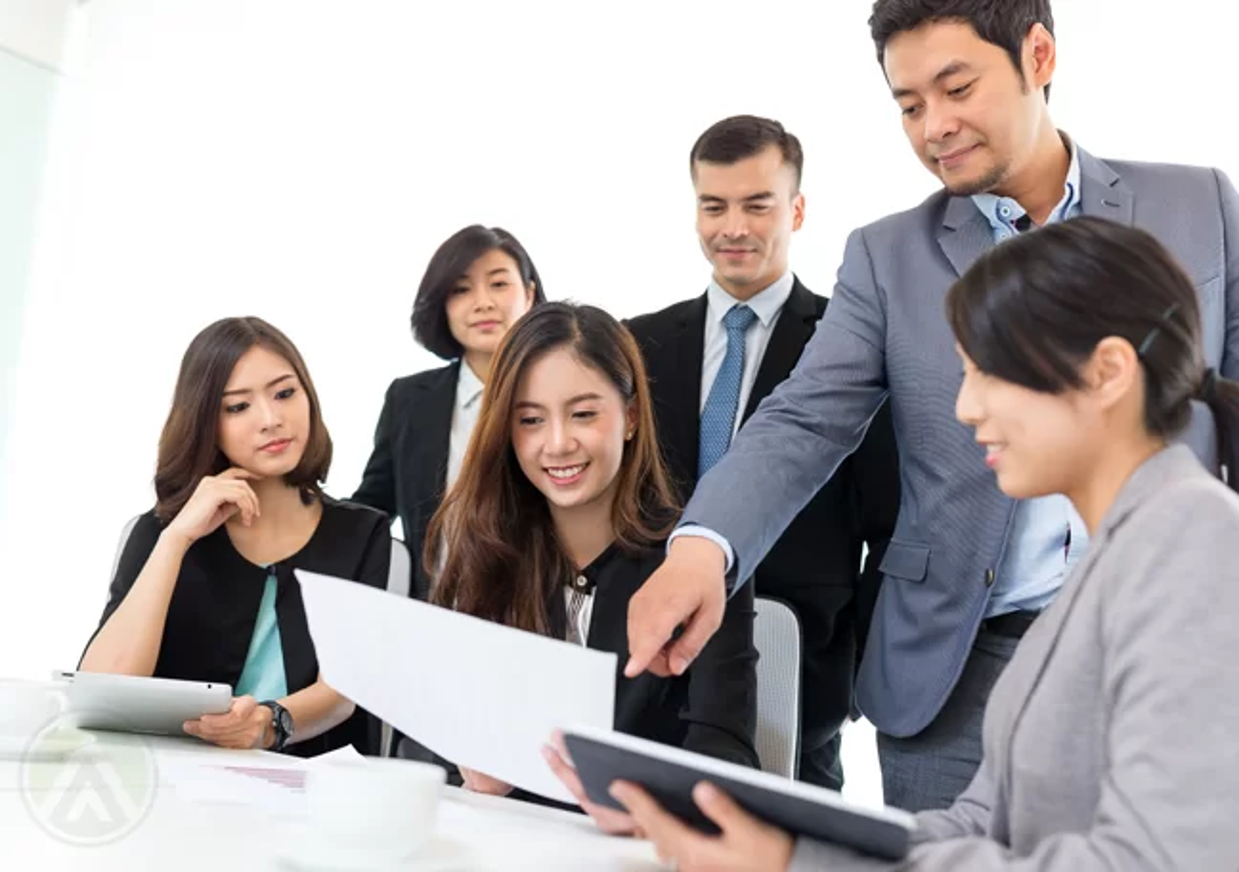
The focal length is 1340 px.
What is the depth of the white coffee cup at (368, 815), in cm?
114.6
